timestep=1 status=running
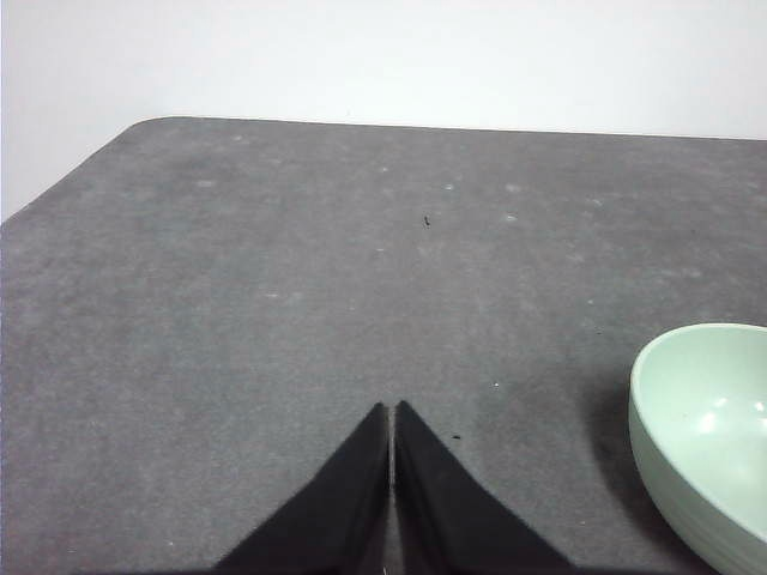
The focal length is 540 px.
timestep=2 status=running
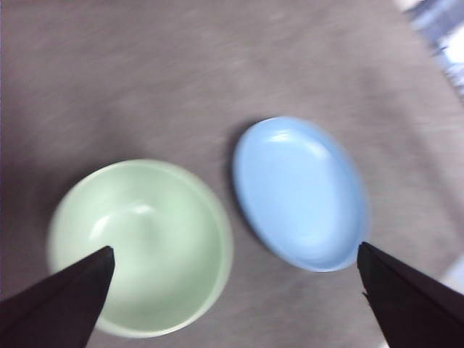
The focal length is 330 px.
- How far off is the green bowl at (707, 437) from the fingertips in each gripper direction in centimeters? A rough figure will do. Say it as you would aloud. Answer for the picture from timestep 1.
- Right by sixteen centimetres, down by ten centimetres, forward by thirteen centimetres
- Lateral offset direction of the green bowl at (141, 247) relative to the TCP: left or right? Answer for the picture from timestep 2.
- Left
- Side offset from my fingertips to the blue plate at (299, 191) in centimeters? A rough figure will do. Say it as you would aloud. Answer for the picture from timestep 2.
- Right by eight centimetres
